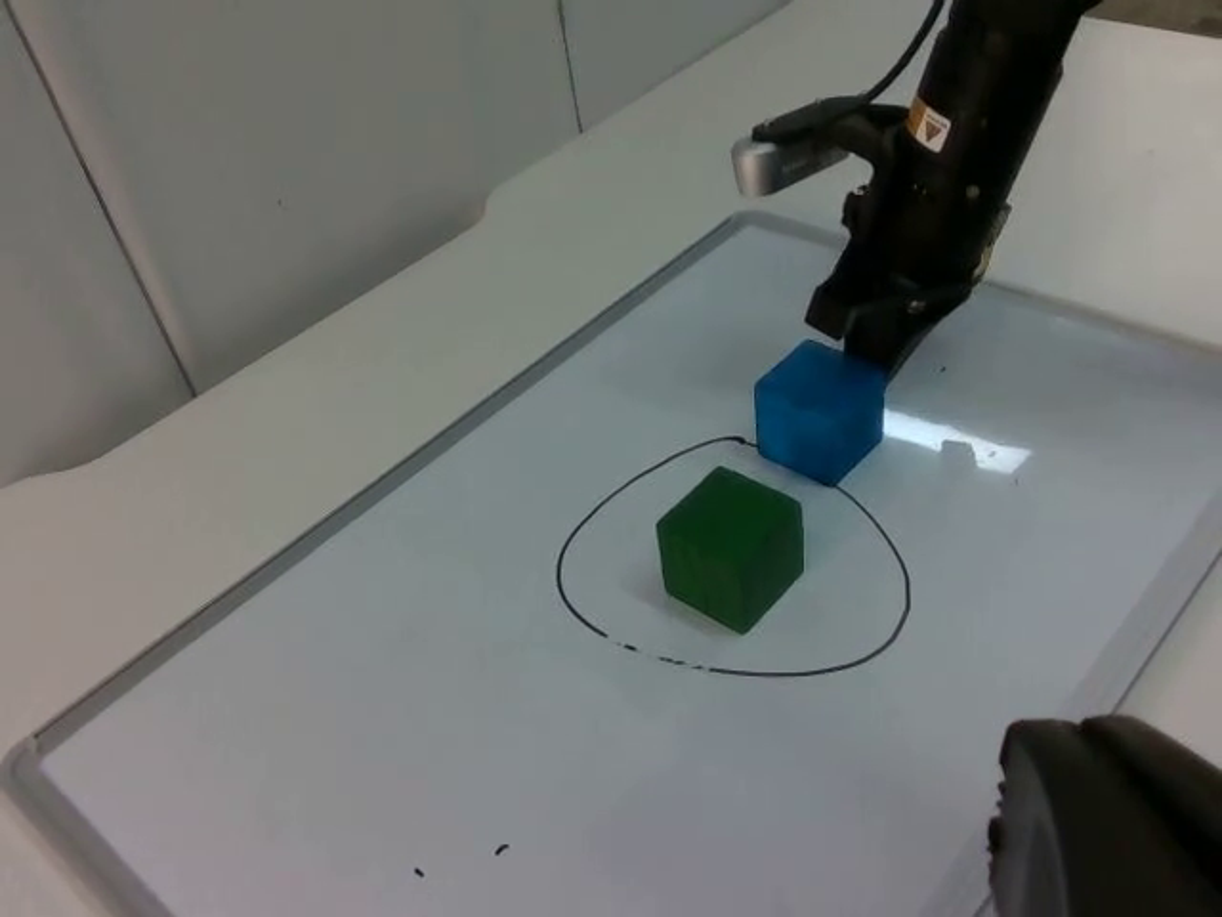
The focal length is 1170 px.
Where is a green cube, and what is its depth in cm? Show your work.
Pixel: (732, 549)
Opposite edges: (682, 600), (780, 493)
Size in the image = √((780 − 682)² + (600 − 493)²) = 145 px
Real size ≈ 6.8 cm
Depth = focal length × real size / size in the image = 1170 × 6.8 / 145 = 54.9 cm
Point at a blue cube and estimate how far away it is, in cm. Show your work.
Pixel: (821, 400)
Opposite edges: (757, 384), (881, 439)
Size in the image = √((881 − 757)² + (439 − 384)²) = 136 px
Real size ≈ 7.4 cm
Depth = focal length × real size / size in the image = 1170 × 7.4 / 136 = 63.7 cm
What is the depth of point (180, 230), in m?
0.75
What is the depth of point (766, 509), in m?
0.53
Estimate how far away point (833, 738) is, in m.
0.50
